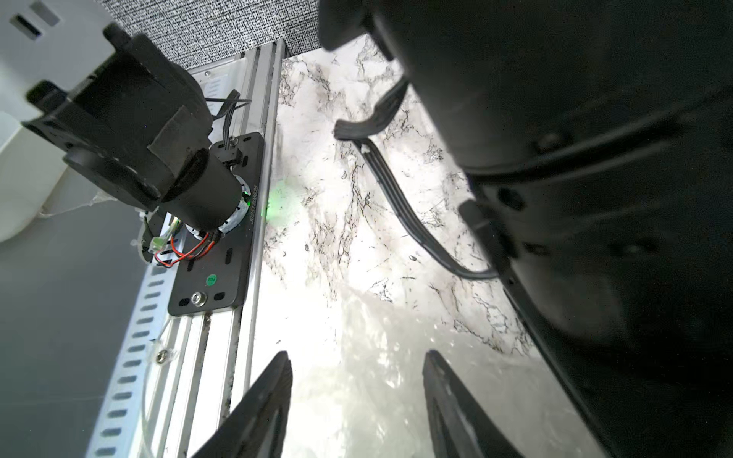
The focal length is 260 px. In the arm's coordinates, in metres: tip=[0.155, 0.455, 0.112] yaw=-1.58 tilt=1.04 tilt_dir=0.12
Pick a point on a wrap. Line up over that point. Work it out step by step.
Wrap: pixel (381, 381)
Where the gripper would land: (389, 382)
Error right in the image ≈ -0.006 m
Error up in the image ≈ 0.001 m
Image right, in the arm's axes = (cos(yaw), sin(yaw)) = (cos(-1.58), sin(-1.58)) = (-0.009, -1.000)
Image up, in the arm's axes = (-sin(yaw), cos(yaw)) = (1.000, -0.009)
Move = error right × image right + error up × image up = -0.006 × (-0.009, -1.000) + 0.001 × (1.000, -0.009) = (0.001, 0.006) m
New position = tip + move = (0.155, 0.455) + (0.001, 0.006) = (0.156, 0.461) m
Distance to move = √(0.001² + 0.006²) = 0.006 m
Lined up already (within 0.02 m)? 0.006 < 0.02, so yes
